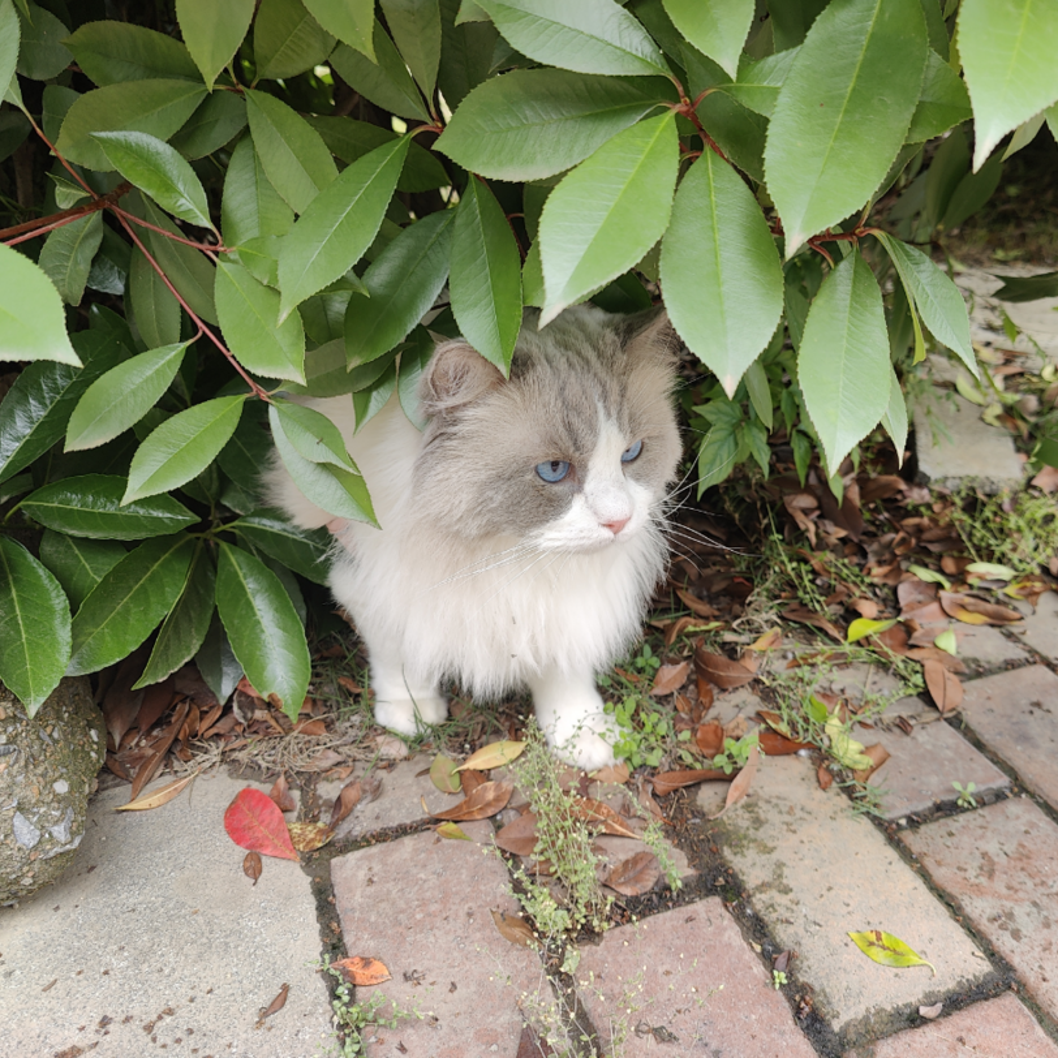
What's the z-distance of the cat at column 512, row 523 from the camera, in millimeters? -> 509
